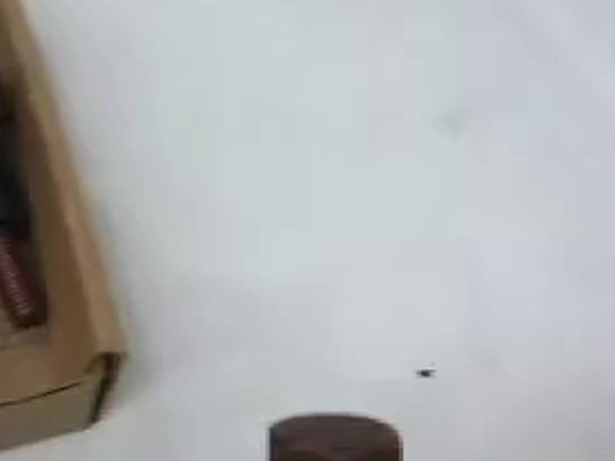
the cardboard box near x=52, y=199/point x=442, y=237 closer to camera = the cardboard box near x=52, y=199
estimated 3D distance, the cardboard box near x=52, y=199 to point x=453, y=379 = 12 centimetres
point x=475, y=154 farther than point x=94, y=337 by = 11 centimetres
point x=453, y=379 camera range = 32 centimetres
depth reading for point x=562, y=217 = 36 centimetres
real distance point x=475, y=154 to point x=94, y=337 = 16 centimetres
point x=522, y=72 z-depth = 39 centimetres
